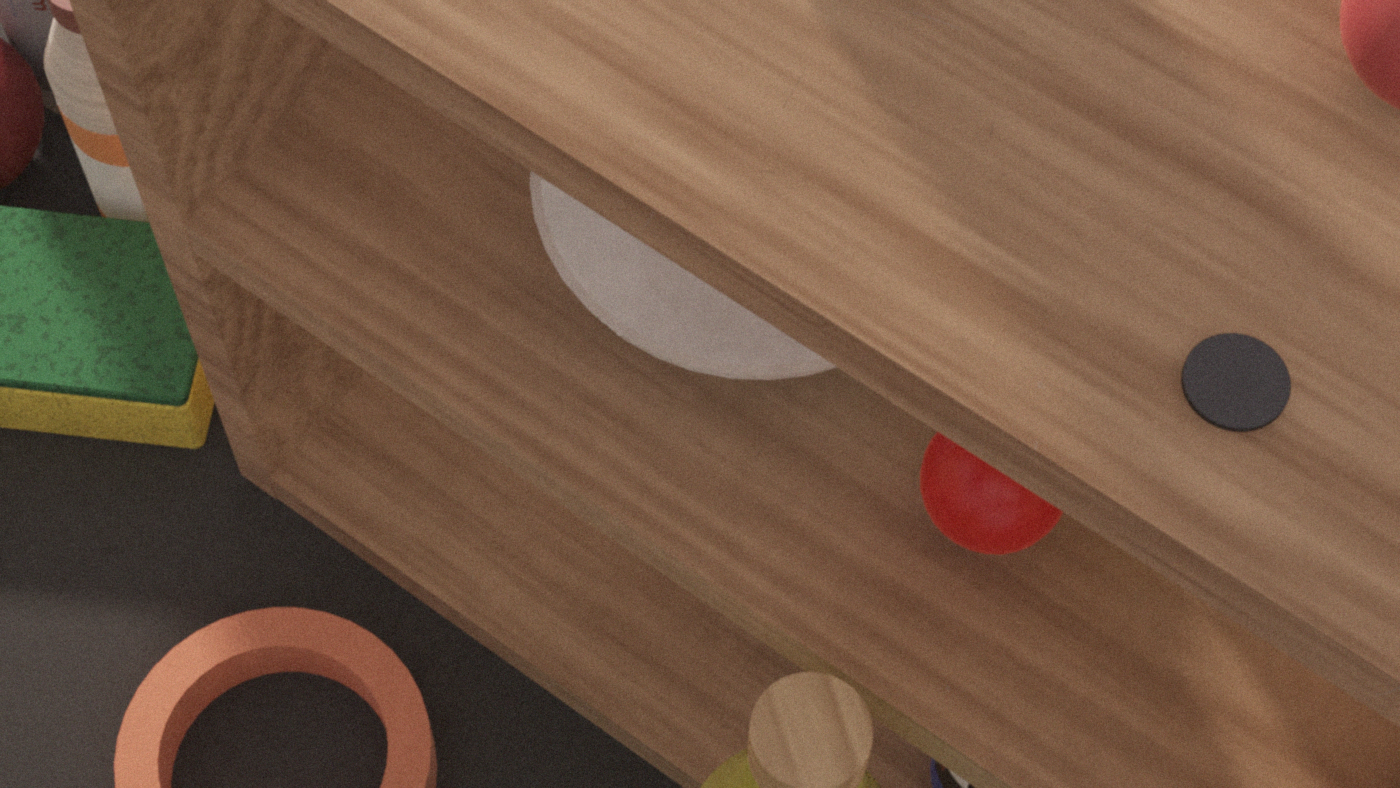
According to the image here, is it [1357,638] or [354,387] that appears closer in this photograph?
[1357,638]

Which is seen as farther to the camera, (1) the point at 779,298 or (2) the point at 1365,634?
(1) the point at 779,298

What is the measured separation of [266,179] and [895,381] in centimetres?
27.8

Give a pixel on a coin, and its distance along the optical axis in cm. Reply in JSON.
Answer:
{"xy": [1235, 382], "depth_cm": 47.3}

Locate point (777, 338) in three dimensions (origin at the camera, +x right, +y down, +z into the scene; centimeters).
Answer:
(2.2, -1.6, 67.0)

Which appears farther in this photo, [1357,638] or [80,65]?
[80,65]

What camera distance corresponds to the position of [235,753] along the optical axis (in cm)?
81.3

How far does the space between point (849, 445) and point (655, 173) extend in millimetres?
181

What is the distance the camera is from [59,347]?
83.8 cm

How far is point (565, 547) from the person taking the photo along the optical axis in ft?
2.728

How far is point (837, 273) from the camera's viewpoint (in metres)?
0.486

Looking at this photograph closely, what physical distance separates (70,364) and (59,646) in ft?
0.323

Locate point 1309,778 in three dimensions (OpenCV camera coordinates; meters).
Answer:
(0.158, 0.100, 0.617)

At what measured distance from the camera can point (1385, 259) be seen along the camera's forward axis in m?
0.489

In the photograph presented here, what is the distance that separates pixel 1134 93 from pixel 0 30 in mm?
584

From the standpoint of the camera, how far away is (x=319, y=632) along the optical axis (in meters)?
0.808

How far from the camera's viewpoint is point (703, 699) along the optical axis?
80.6 centimetres

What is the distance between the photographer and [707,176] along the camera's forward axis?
0.496m
